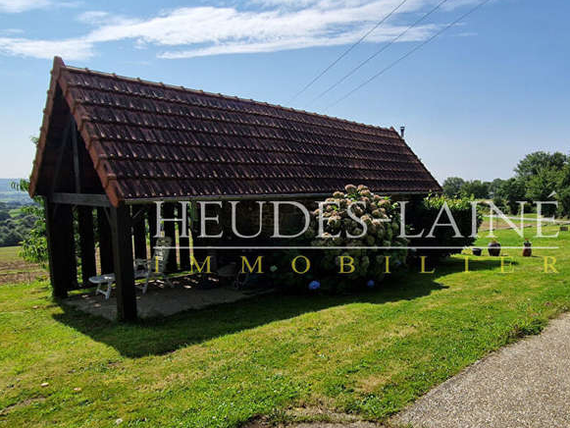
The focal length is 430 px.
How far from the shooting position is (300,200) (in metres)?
10.3

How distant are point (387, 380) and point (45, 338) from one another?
17.3 feet

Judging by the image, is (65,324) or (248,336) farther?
(65,324)

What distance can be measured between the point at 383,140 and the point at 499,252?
18.6 feet

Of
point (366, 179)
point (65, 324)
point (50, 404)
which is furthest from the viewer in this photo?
point (366, 179)

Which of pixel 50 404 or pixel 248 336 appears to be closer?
pixel 50 404

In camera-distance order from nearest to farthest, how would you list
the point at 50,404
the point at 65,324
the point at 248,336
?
the point at 50,404 < the point at 248,336 < the point at 65,324

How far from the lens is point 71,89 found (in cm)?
823

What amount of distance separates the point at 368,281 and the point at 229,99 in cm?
579

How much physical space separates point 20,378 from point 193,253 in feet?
20.6

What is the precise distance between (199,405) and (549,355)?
4297 mm

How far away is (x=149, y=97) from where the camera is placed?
9.40 m

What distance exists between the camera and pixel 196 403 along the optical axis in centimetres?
445

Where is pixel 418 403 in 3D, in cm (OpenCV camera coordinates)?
(137, 194, 409)

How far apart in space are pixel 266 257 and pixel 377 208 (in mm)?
2832

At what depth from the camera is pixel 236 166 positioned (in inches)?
362

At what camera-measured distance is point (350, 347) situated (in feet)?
18.8

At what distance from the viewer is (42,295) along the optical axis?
33.9 feet

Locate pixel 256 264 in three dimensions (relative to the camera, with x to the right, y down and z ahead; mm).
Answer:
(-565, 1216, 10230)

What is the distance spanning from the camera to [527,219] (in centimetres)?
2711

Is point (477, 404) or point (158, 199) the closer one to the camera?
point (477, 404)

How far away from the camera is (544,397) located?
3986 mm

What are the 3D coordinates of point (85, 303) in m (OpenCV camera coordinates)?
(-3.78, 1.80, 9.13)
